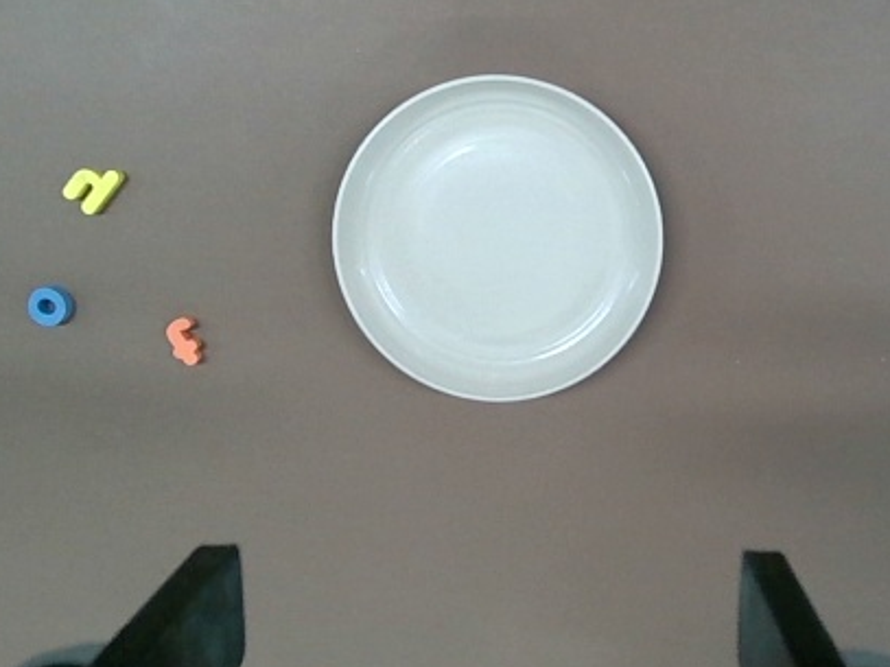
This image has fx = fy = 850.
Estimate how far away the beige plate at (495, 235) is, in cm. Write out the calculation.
Real size ≈ 20.0 cm
Edge pixels: (331, 238), (663, 238)
Size in the image = 663 - 331 = 332 px
Distance = focal length * real size / size in the image = 850 * 20.0 / 332 = 51.2 cm
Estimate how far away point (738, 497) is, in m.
0.56
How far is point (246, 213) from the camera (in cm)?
53.4
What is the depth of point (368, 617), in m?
0.58
